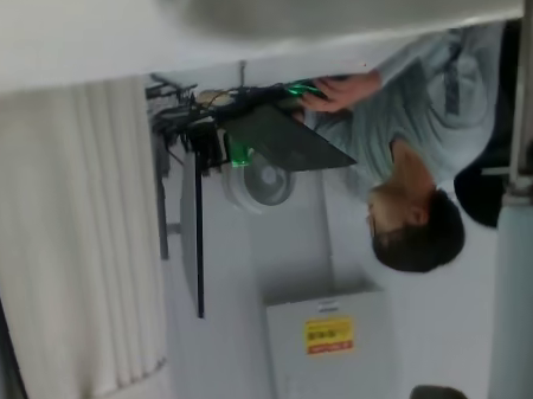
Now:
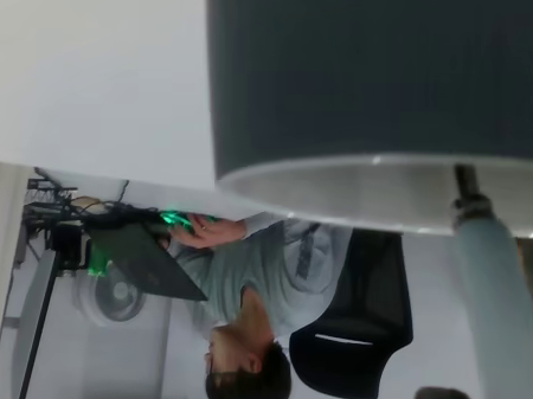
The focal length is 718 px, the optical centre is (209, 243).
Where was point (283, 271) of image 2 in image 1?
[431, 113]
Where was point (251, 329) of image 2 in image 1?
[409, 181]
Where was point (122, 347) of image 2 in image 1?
[283, 229]
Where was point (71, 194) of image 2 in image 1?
[193, 92]
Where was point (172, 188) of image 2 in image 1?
[291, 58]
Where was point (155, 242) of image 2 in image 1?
[289, 117]
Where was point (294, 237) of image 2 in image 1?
[435, 72]
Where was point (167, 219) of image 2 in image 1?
[294, 91]
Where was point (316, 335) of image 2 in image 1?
[483, 171]
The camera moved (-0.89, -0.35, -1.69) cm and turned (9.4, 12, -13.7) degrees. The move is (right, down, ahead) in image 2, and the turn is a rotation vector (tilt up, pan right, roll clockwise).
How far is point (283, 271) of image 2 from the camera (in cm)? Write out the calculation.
Same point in image 1: (431, 113)
Lens distortion: small
Without the rotation = (431, 113) rotated by (-9.4, -12, 13.7) degrees = (283, 270)
Disparity in y = 270 − 271 = -1 px, too small to triangulate
Depth ≈ 205.1 cm
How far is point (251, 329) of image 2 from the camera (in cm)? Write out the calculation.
Same point in image 1: (409, 181)
Lens distortion: small
Without the rotation = (409, 181) rotated by (-9.4, -12, 13.7) degrees = (250, 329)
Disparity in x = 250 − 251 = -1 px, too small to triangulate
Depth ≈ 216.5 cm
